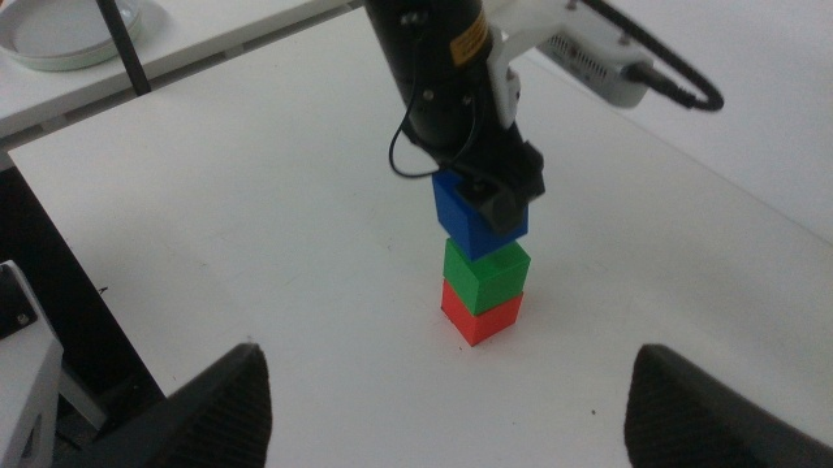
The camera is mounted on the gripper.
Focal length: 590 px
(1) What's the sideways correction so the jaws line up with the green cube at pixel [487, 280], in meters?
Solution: 0.05 m right
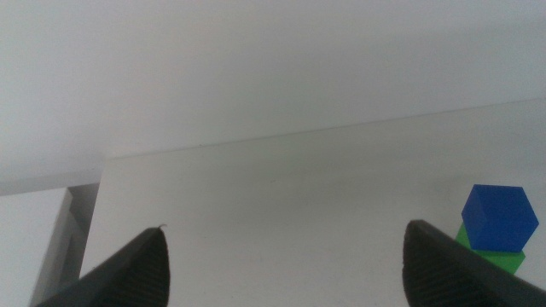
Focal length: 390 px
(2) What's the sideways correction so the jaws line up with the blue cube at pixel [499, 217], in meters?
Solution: 0.22 m right
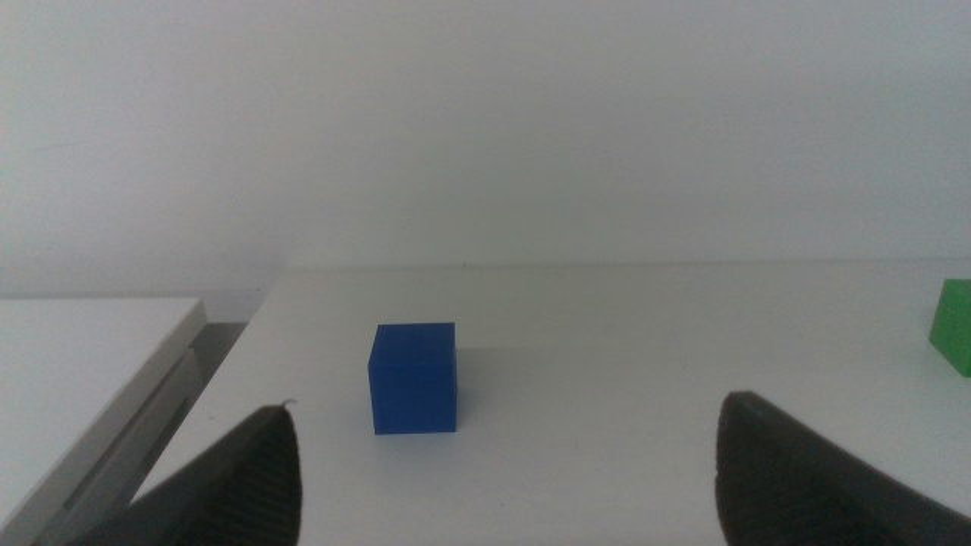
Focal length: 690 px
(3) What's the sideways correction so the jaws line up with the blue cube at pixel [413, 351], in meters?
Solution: 0.05 m left
